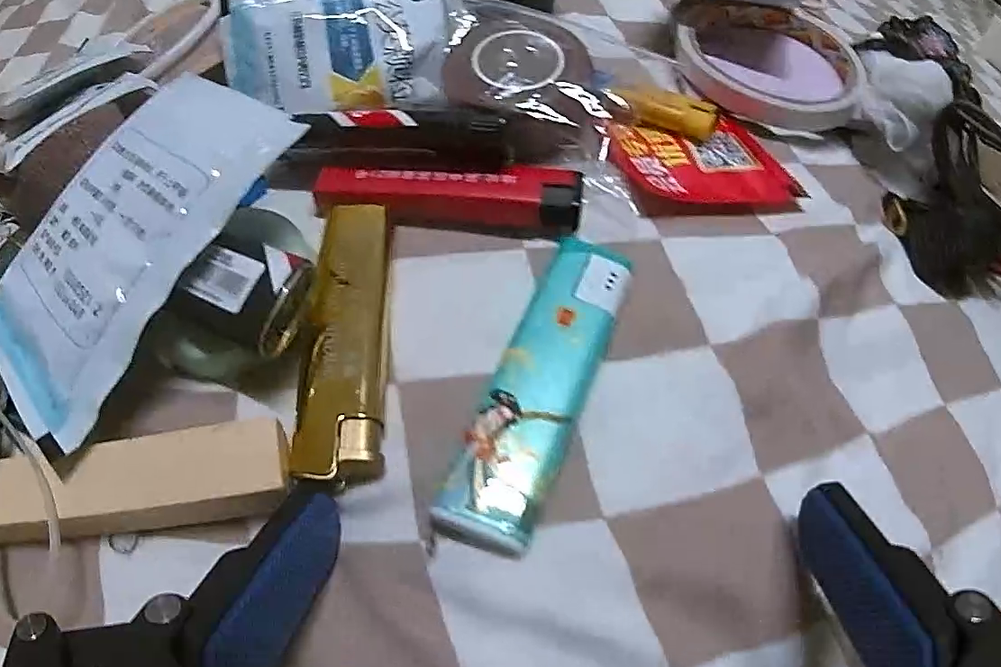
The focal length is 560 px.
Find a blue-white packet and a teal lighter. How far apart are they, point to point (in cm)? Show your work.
Blue-white packet: at (132, 192), depth ≈ 10.3 cm
Teal lighter: at (504, 472), depth ≈ 11.1 cm
Gap across the image ≈ 11.3 cm
Depth gap = 11.1 − 10.3 = 0.8 cm
Straight-line distance = √(gap across the image² + depth gap²) = √(11.3² + 0.8²) = 11.3 cm
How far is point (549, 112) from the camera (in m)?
0.16
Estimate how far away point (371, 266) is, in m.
0.14
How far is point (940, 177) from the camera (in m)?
0.18
